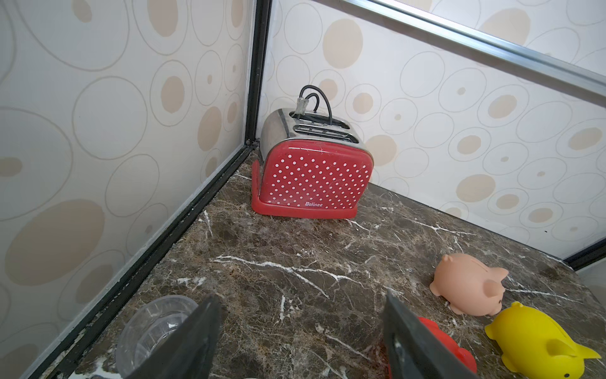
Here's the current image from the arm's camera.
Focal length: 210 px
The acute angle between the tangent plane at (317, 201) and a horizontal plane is 89°.
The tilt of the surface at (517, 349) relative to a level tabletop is 83°.
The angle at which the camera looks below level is 40°.
